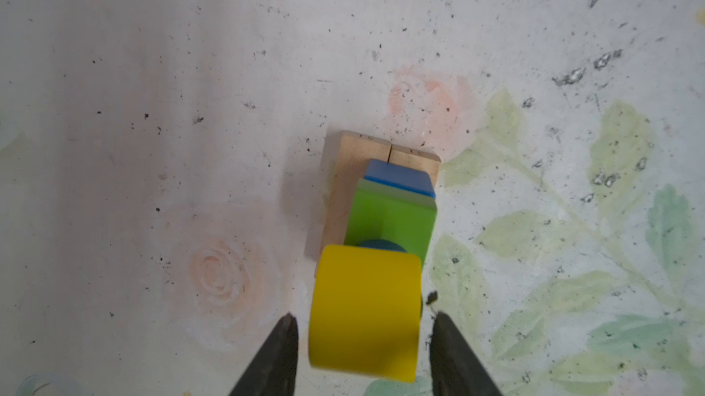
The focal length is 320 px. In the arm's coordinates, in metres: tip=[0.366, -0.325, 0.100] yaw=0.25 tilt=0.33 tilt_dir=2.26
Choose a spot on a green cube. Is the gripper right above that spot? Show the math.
Green cube: pixel (394, 215)
Spot straight below the gripper: (362, 338)
Offset right in the image: about 0.008 m
Offset up in the image: about 0.026 m
Image right, in the arm's axes = (cos(yaw), sin(yaw)) = (cos(0.25), sin(0.25)) = (0.969, 0.247)
Image up, in the arm's axes = (-sin(yaw), cos(yaw)) = (-0.247, 0.969)
Move = offset right * image right + offset up * image up = 0.008 * (0.969, 0.247) + 0.026 * (-0.247, 0.969) = (0.001, 0.027) m
Goal = tip + move = (0.366, -0.325) + (0.001, 0.027) = (0.367, -0.298) m
Distance to move = sqrt(0.001^2 + 0.027^2) = 0.027 m
Lined up (within 0.02 m)? 0.027 >= 0.02, so no
